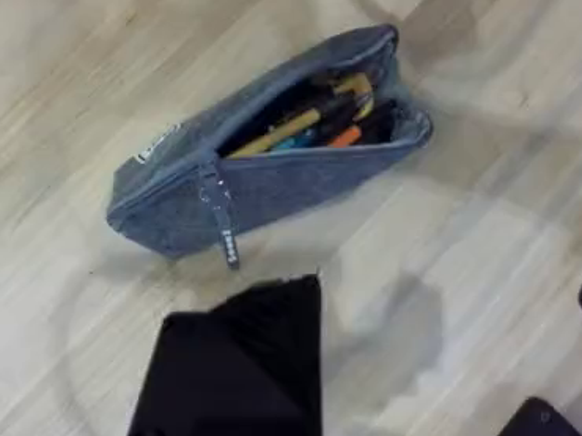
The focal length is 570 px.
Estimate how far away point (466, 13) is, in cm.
48.4
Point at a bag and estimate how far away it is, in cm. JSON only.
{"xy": [192, 197], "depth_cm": 36.4}
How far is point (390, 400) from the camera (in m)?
0.449
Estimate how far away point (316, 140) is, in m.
0.419
